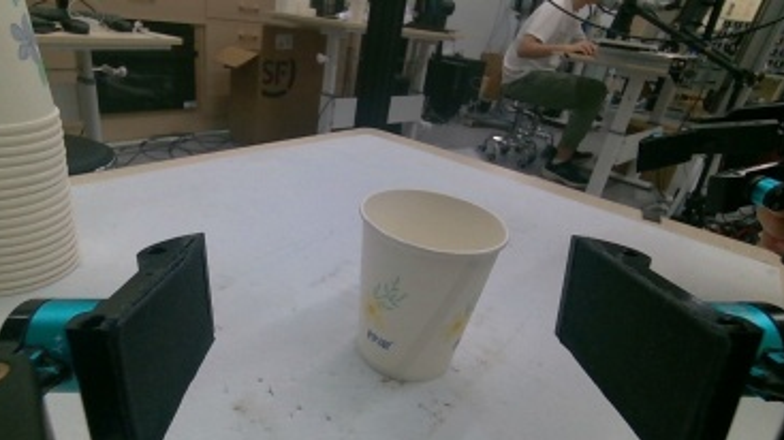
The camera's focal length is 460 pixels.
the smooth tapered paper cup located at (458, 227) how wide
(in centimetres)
5.6
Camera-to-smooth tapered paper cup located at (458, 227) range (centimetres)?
24.0
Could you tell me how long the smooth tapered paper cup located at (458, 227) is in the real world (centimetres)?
9.6
